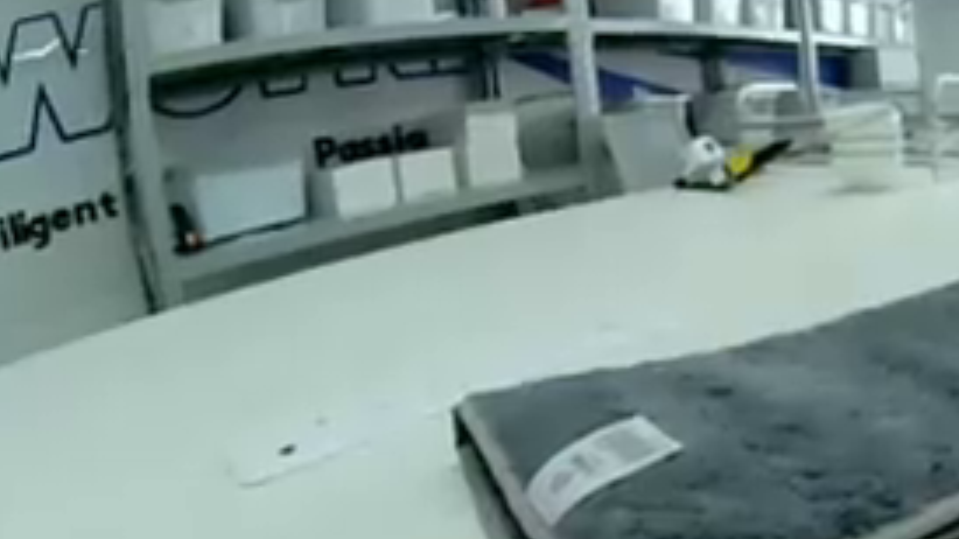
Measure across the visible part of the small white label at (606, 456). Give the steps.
True size ≈ 5.0 cm
Opposite edges: (533, 500), (657, 427)
Size in the image = √((657 − 533)² + (500 − 427)²) = 144 px
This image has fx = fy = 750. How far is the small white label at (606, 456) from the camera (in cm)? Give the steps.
Depth = focal length × true size / size in the image = 750 × 5.0 / 144 = 26.0 cm
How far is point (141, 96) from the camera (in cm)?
149.0
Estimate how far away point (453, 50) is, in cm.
271.8
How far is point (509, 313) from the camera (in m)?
0.559
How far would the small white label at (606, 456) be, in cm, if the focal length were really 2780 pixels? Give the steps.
Depth = focal length × true size / size in the image = 2780 × 5.0 / 144 = 96.5 cm
